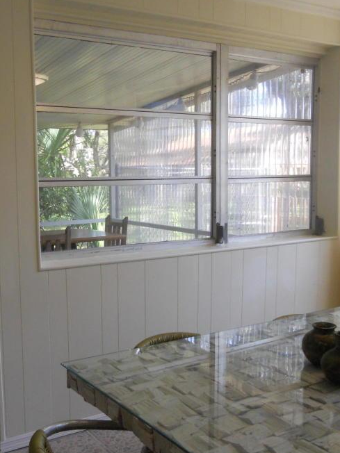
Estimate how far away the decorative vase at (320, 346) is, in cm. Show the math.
Edge pixels: (332, 323), (307, 360)
Actual size: about 14.8 cm
Size in the image = sqrt((332 - 307)^2 + (360 - 323)^2) = 45 px
Focal length: about 560 px
Depth = focal length * actual size / size in the image = 560 * 14.8 / 45 = 184.2 cm
